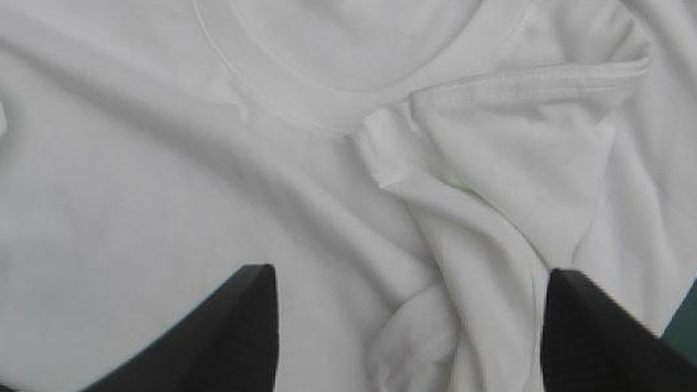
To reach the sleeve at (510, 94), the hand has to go right.
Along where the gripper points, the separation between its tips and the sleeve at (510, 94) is 16 cm.
